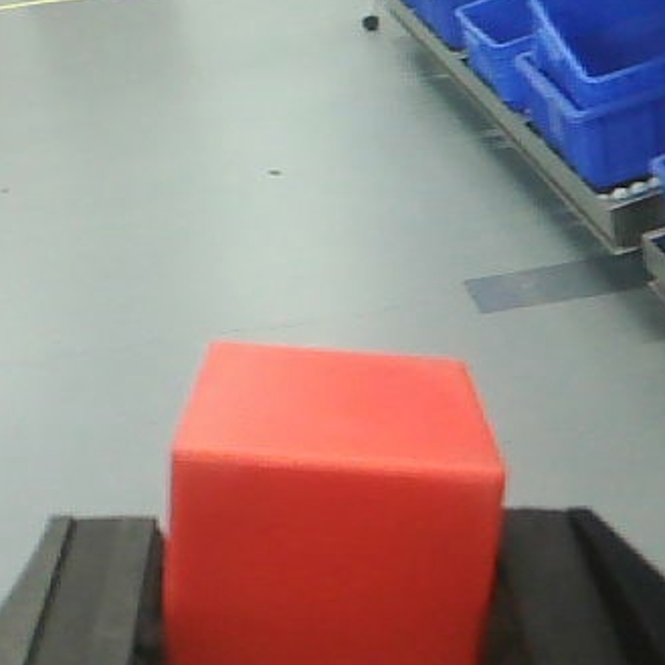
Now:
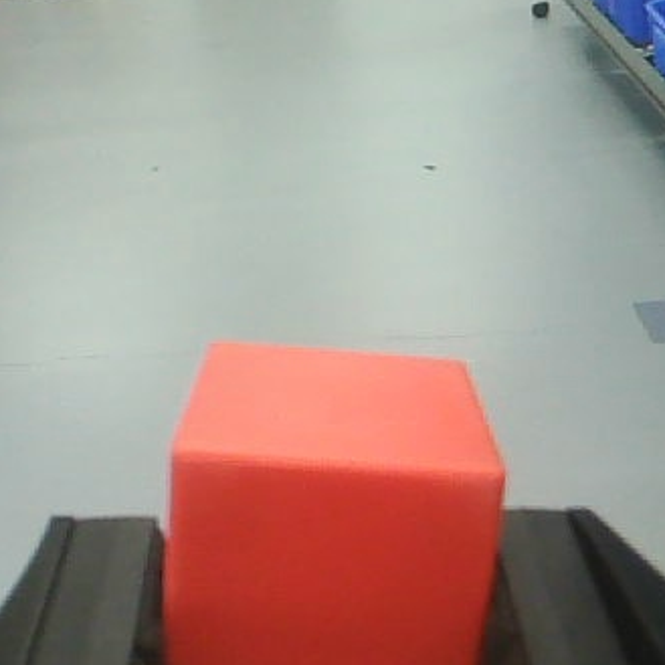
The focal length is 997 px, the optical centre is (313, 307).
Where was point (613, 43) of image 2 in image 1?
[435, 50]
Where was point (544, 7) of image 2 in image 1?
[374, 20]
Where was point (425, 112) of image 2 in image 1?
[267, 121]
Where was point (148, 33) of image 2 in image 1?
out of view
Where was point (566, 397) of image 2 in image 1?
hidden
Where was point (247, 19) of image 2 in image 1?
[89, 43]
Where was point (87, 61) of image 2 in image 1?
out of view
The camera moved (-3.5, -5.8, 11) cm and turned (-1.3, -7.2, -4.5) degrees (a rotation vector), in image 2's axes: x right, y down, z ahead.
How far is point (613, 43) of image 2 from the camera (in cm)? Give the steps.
Same point in image 1: (435, 50)
Lens distortion: small
Without the rotation = (435, 50) rotated by (1.3, 7.2, 4.5) degrees = (587, 35)
Shift in x = 587 - 613 = -26 px
Pixels from centre = 587 - 313 = 274 px
Depth = (focal length × move right - pixels from centre × move ahead) / shift = (997 × (-3.5) - 274 × 11) / (-26) = (-3489.5 - 3014) / (-26) = -6503.5 / (-26) = 250.1 cm
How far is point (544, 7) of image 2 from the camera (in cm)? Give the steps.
Same point in image 1: (374, 20)
Lens distortion: small
Without the rotation = (374, 20) rotated by (1.3, 7.2, 4.5) degrees = (526, 1)
Shift in x = 526 - 544 = -18 px
Pixels from centre = 526 - 313 = 213 px
Depth = (focal length × move right - pixels from centre × move ahead) / shift = (997 × (-3.5) - 213 × 11) / (-18) = (-3489.5 - 2343) / (-18) = -5832.5 / (-18) = 324.0 cm
